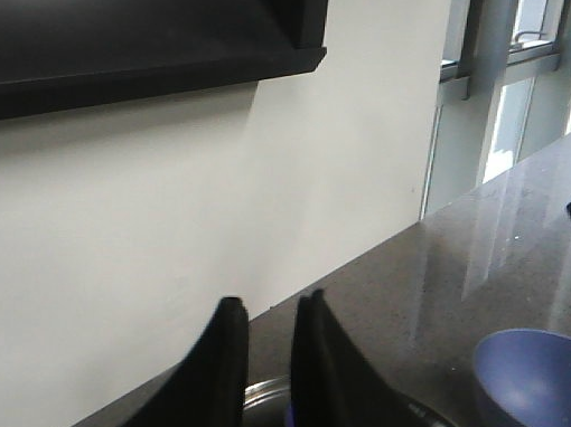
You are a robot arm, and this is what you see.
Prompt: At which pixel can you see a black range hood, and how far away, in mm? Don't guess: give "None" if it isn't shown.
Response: (118, 25), 345 mm

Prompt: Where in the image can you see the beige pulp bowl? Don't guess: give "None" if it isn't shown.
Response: None

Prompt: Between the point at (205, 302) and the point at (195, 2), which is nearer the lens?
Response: The point at (195, 2)

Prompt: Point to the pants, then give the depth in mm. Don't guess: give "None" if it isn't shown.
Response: None

